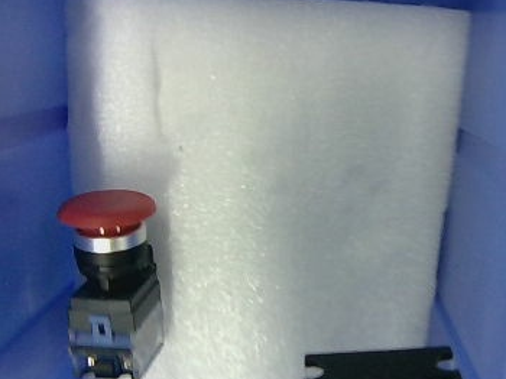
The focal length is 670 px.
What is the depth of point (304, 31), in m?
0.277
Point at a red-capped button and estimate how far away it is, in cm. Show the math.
Location: (101, 213)
Edges: (58, 213), (153, 213)
Size in the image = 153 − 58 = 95 px
Real size ≈ 3.6 cm
Distance = focal length × real size ÷ size in the image = 670 × 3.6 ÷ 95 = 25.4 cm
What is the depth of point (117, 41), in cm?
27.7
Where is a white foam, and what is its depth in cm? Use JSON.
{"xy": [285, 126], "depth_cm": 28.3}
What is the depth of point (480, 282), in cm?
24.5
